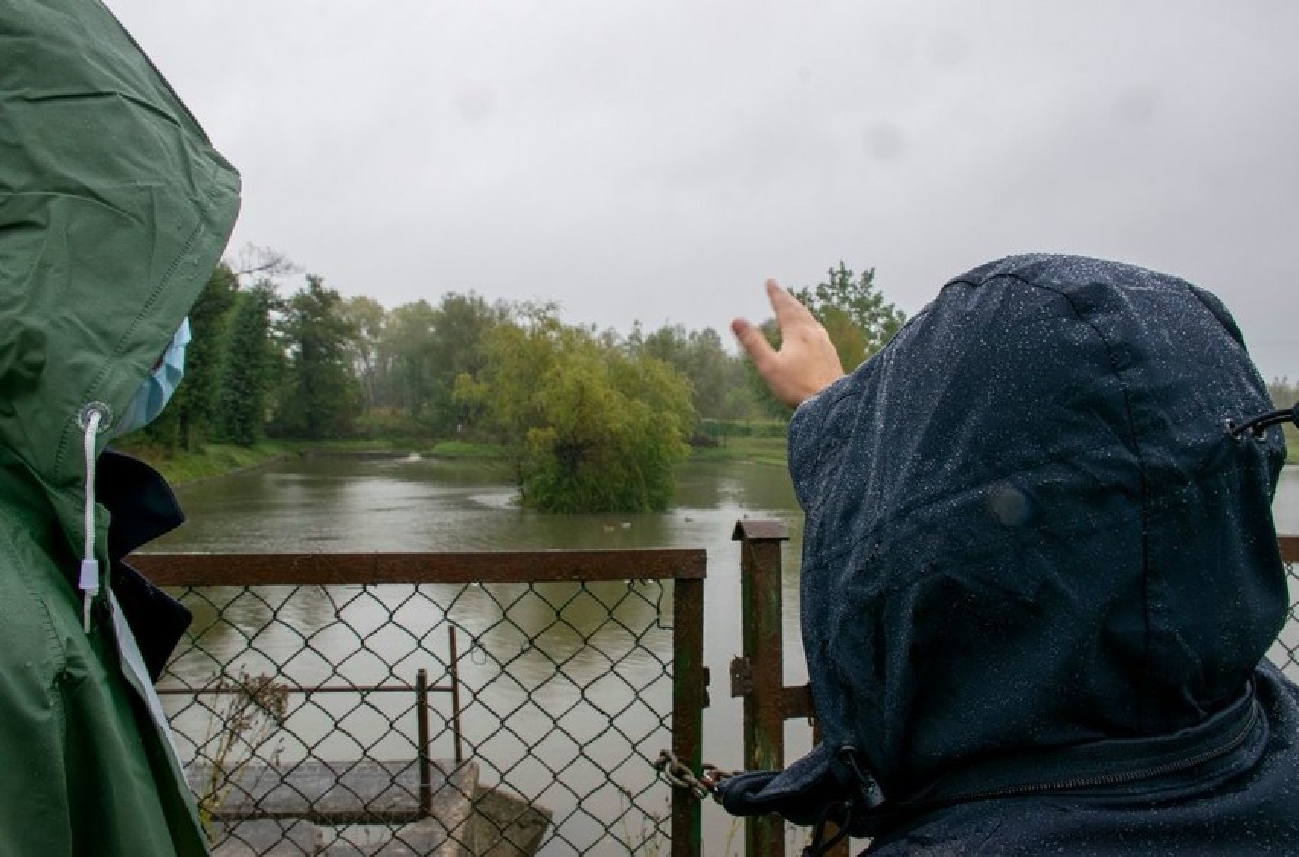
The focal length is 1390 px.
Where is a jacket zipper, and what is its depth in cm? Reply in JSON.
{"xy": [1113, 776], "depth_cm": 84.3}
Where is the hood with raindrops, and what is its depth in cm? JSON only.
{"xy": [1037, 520], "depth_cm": 84.0}
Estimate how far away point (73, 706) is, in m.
0.900
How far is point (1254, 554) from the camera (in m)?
0.846
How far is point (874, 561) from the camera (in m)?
0.861
